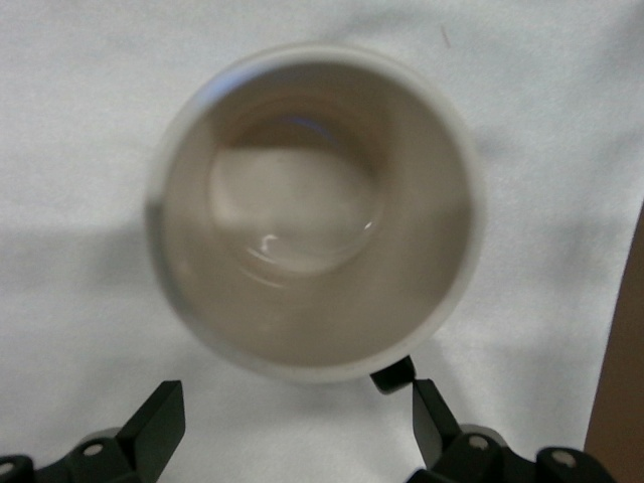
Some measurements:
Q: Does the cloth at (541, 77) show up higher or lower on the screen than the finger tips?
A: higher
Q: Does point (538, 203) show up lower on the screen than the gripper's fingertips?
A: no
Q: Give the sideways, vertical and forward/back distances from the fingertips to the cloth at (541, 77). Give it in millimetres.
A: 118 to the right, 137 up, 41 forward
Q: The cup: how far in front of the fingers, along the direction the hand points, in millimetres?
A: 38
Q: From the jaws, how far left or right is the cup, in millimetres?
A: 6 to the right
